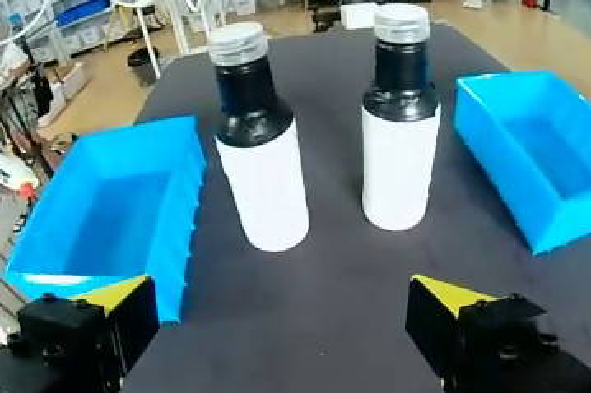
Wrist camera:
Input: Quick check: width of the bottle seen at (402, 109)? A rough figure will do. Say it as you would aloud.
Output: six centimetres
Input: What's the depth of the bottle seen at (402, 109) in this frame? A rough figure will do. Say it as you would aloud.
Output: twenty-four centimetres
Input: Please tell me the depth of the cap seen at (402, 23) as seen from the camera. A rough figure will do. Say it as you would aloud.
Output: twenty-one centimetres
Input: Between the bottle seen at (402, 109) and the cap seen at (402, 23), how far is it? A rough figure will do. Say it as you would aloud.
Output: six centimetres
